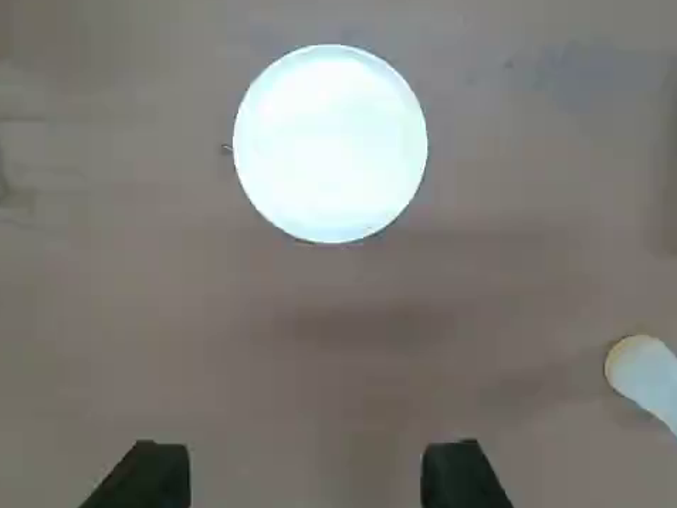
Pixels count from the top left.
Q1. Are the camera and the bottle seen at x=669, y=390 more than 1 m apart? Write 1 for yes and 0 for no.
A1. 0

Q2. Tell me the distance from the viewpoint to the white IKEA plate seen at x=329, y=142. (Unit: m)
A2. 0.540

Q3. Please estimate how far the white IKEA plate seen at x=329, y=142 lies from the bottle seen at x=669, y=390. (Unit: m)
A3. 0.389

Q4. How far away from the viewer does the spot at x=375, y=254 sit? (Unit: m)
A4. 0.568

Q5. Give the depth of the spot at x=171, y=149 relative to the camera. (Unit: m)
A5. 0.550

